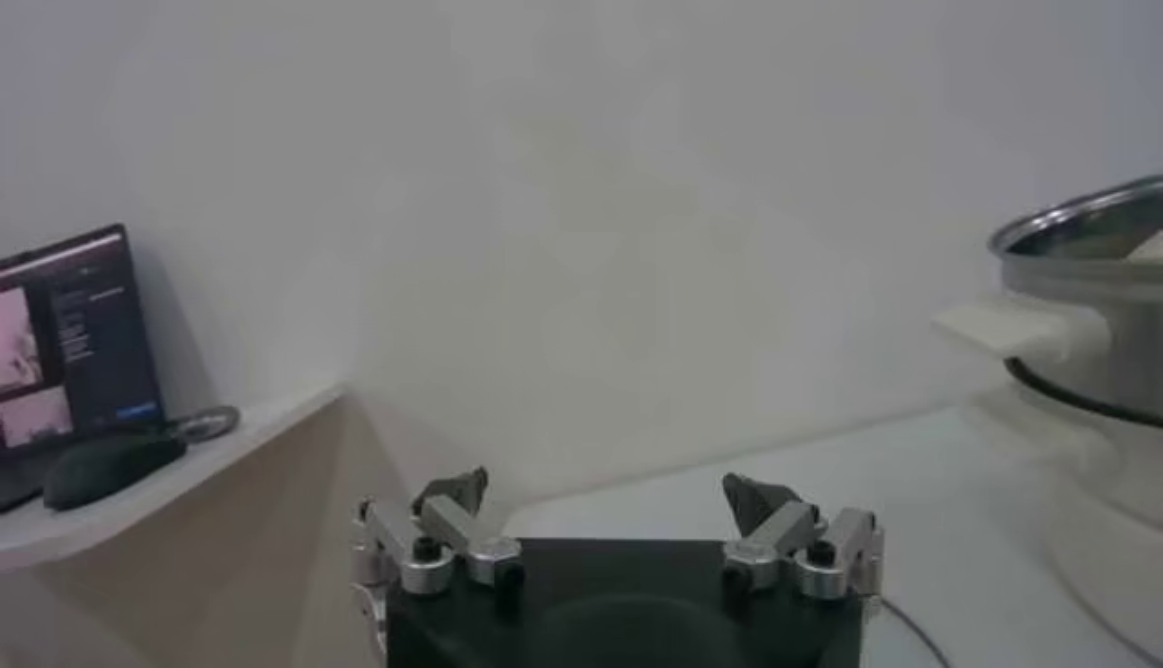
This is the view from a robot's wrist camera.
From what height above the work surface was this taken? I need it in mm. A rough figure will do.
311 millimetres
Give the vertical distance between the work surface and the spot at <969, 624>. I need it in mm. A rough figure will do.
0 millimetres
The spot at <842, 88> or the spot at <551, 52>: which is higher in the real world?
the spot at <551, 52>
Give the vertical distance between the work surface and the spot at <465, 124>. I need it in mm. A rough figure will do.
440 millimetres
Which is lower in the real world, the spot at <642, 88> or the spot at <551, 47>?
the spot at <642, 88>
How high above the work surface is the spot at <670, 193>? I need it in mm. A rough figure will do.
303 millimetres
